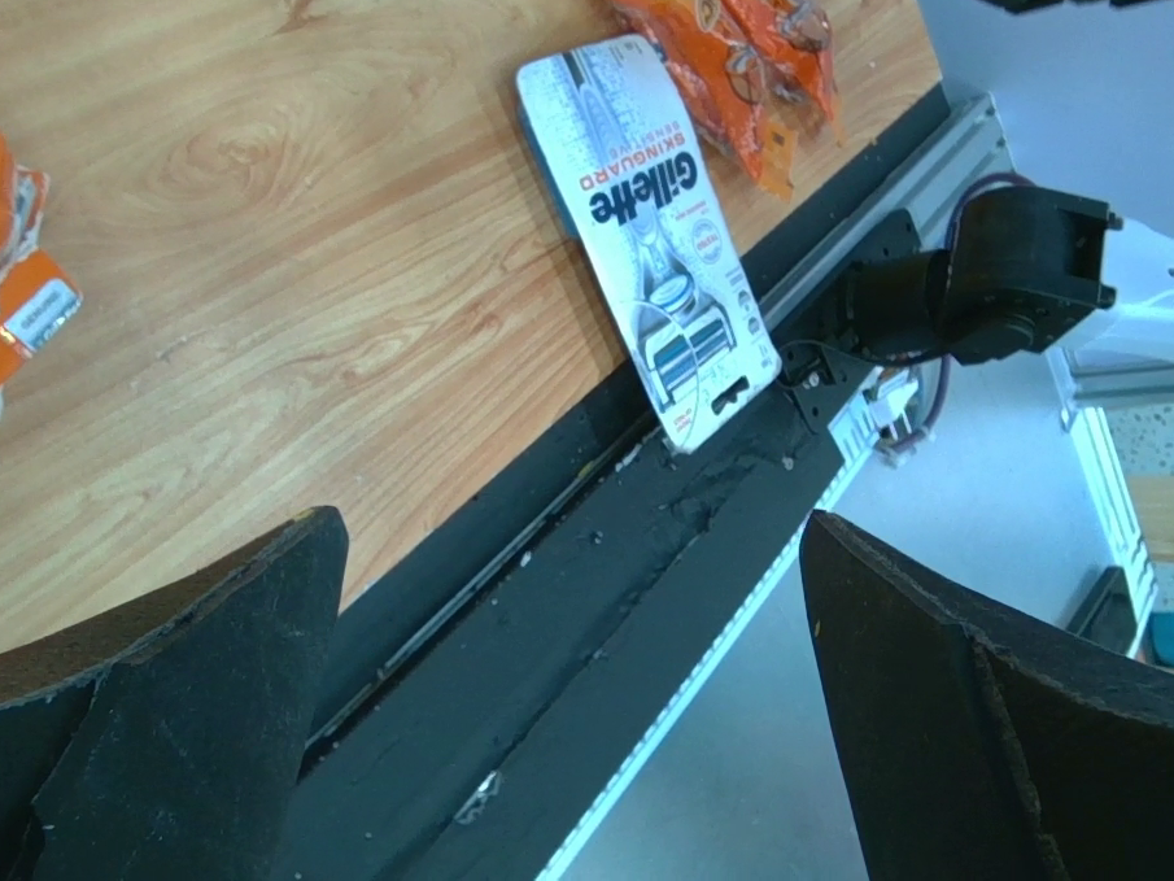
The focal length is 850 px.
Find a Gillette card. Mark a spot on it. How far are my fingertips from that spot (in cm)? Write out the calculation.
Where the fingertips would meet: at (572, 529), depth ≈ 14.9 cm
Gillette card: at (607, 123), depth ≈ 40.5 cm
Forward = object depth - fingertip depth = 40.5 - 14.9 = 25.6 cm
Right of the fingertips ≈ 1.6 cm
Down from the fingertips ≈ -16.2 cm
Total distance = √(forward² + right² + down²) = √(25.6² + 1.6² + (-16.2)²) = 30.3 cm
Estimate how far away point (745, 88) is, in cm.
44.6
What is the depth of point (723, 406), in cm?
44.7
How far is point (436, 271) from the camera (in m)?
0.365
